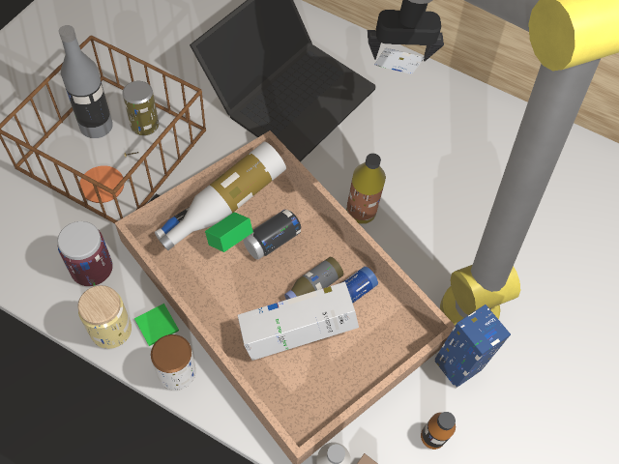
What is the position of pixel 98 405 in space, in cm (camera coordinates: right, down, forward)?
(-64.6, 53.1, 220.6)

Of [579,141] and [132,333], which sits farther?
[579,141]

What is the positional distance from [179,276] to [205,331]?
178 millimetres

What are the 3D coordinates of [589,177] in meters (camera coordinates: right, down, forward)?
(0.659, -0.129, 1.699)

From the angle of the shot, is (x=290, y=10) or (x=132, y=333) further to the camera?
(x=290, y=10)

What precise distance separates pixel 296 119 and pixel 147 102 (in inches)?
13.79

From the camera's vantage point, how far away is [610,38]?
87.4cm

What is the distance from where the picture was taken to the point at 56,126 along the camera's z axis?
1669mm

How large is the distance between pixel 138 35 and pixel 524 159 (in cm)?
114.4

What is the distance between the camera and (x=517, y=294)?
1376mm

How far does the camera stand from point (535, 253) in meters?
1.587

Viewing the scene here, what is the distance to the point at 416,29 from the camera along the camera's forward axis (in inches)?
52.21

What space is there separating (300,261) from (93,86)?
576 millimetres

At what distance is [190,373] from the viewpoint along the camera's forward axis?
135.2 cm

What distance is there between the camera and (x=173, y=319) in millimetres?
1459

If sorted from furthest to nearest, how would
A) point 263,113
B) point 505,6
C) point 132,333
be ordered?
point 263,113, point 132,333, point 505,6

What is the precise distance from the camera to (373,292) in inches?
59.58
